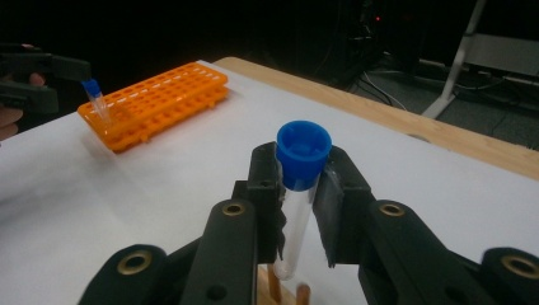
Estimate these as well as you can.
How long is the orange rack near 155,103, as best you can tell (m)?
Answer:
0.233m.
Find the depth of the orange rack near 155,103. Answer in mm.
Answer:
460mm.
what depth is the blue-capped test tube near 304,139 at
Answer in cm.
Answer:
8.8cm.
